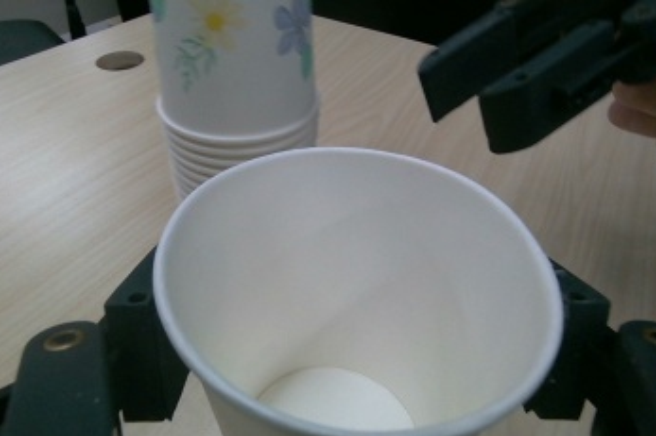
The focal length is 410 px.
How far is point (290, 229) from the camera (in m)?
0.095
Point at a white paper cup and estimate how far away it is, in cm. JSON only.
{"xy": [360, 299], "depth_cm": 10.5}
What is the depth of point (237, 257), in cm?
9.0
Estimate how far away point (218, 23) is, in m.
0.136
